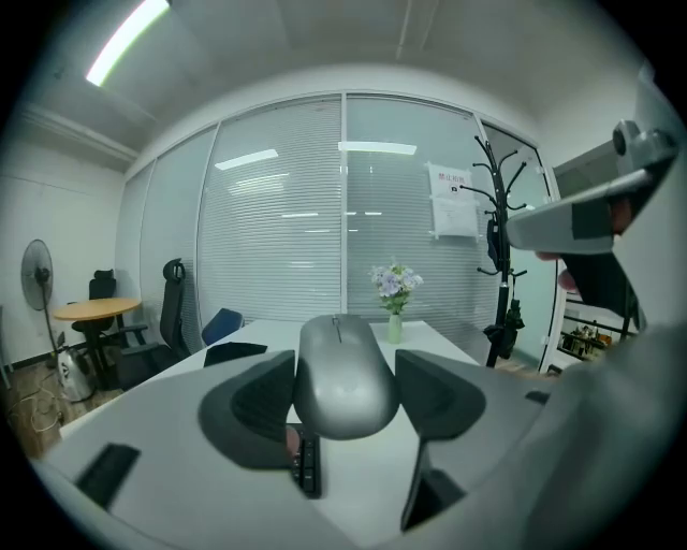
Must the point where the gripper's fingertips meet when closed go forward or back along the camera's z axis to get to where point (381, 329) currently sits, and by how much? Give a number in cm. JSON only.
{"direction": "forward", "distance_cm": 66.9}

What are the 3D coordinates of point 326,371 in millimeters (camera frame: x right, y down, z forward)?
(-9, 53, 79)

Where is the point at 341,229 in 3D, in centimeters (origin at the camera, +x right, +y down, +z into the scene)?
(-1.0, -24.1, 86.3)

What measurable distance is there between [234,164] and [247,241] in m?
0.593

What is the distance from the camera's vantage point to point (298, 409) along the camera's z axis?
70 millimetres

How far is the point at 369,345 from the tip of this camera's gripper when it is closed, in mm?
17

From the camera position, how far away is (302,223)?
0.876 m

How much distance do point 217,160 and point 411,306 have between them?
170.3 cm

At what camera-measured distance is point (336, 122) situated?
842mm

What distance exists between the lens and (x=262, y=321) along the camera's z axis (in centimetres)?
86.6

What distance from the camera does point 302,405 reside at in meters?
0.070

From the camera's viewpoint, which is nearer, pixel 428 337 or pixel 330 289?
pixel 428 337

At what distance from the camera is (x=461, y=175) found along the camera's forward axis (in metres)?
0.819

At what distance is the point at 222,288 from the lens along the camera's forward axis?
914 mm

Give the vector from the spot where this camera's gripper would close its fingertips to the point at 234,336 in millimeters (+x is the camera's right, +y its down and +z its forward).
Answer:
(-504, 234, 518)

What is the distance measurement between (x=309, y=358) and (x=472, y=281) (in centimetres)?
113.4

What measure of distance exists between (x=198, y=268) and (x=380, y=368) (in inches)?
53.08

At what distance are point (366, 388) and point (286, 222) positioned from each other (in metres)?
0.946

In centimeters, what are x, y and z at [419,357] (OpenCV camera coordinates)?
(3.7, 4.1, 7.0)

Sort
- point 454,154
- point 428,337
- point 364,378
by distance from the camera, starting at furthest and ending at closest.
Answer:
point 454,154 > point 428,337 > point 364,378

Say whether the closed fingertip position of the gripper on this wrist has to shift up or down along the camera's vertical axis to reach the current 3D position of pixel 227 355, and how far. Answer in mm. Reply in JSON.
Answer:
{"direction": "down", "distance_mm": 210}

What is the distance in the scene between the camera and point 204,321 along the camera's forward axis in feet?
3.059

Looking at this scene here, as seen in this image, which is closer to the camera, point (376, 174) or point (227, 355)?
point (227, 355)

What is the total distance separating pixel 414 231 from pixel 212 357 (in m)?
1.087

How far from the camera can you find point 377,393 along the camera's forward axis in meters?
0.069

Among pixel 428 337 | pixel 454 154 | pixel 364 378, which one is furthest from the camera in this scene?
pixel 454 154

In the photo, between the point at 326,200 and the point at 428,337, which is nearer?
the point at 428,337
